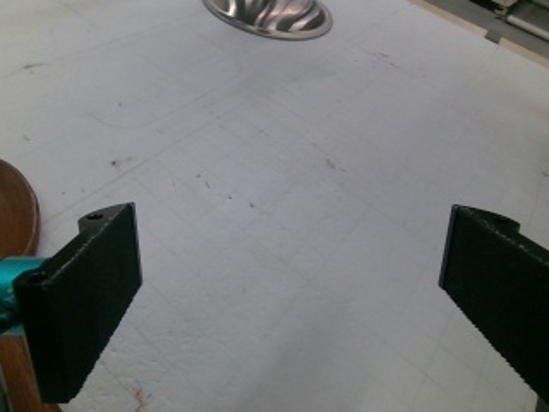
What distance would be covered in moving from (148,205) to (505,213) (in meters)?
0.253

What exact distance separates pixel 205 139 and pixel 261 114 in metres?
0.057

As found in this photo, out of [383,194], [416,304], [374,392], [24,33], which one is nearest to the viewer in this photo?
[374,392]

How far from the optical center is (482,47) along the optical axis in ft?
1.566

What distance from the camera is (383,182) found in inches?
10.74

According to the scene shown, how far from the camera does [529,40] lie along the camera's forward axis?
6.508 feet

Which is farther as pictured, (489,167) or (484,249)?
(489,167)

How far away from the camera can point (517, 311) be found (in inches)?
2.98

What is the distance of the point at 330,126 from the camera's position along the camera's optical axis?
302 millimetres

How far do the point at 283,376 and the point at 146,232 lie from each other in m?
0.103

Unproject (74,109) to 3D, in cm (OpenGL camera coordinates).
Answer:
(-13.8, 6.7, -24.9)

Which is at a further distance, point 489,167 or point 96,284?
point 489,167

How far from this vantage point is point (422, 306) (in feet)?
0.702

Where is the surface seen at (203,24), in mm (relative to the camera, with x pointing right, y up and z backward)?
(-70, 178, -361)

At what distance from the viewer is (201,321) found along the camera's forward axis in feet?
0.586

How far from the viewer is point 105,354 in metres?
0.159

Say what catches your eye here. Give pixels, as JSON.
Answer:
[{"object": "steel bowl", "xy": [268, 16]}]

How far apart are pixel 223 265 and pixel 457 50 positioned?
412 mm
